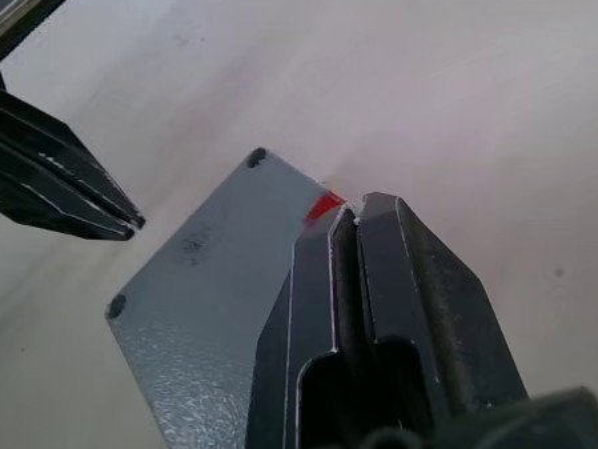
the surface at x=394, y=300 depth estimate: 6.6 cm
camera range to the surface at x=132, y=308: 13.8 cm
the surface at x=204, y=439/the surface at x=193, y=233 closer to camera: the surface at x=204, y=439
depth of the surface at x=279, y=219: 13.5 cm
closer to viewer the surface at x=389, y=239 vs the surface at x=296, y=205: the surface at x=389, y=239
